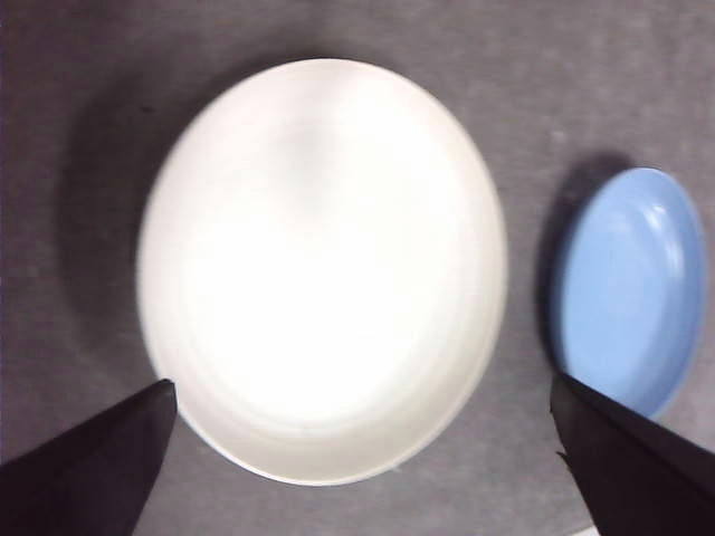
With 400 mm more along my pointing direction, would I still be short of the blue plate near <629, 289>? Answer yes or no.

no

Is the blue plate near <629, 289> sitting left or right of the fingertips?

Right, no doubt.

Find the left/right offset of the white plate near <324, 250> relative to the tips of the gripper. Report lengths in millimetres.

Around 23 mm left.

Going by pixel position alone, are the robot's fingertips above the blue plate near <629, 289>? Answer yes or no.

No.

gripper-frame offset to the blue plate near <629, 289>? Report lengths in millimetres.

Move 210 mm right, 88 mm down and 272 mm forward.

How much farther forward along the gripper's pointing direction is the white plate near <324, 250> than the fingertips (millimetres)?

Roughly 146 mm.

